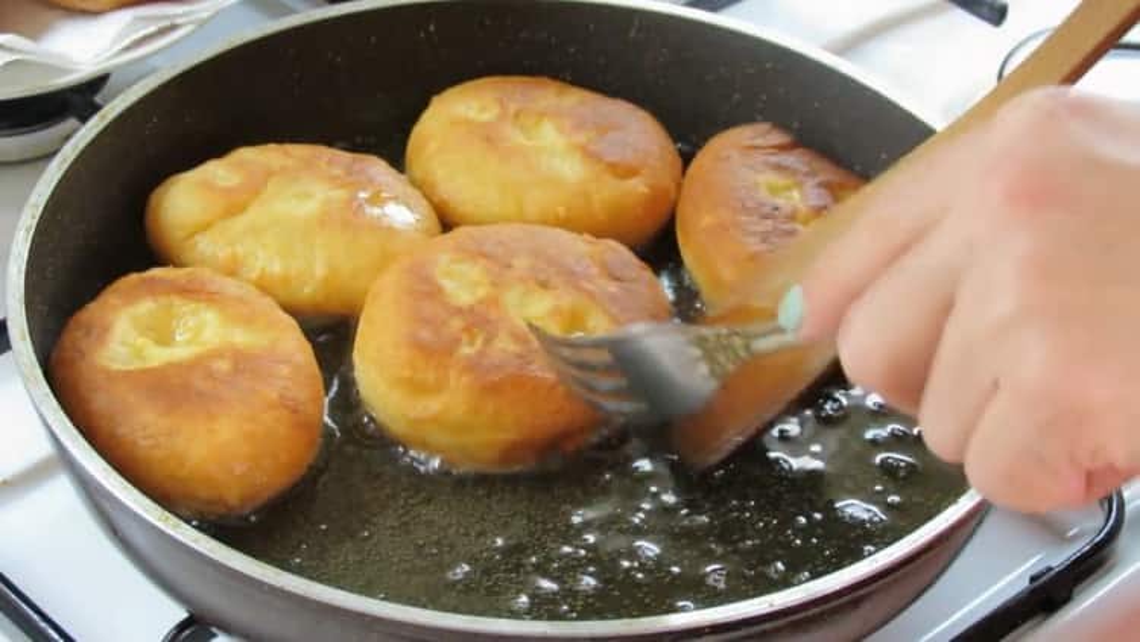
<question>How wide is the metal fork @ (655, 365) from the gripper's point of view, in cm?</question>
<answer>2.8</answer>
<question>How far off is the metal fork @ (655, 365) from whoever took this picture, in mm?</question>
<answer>603</answer>
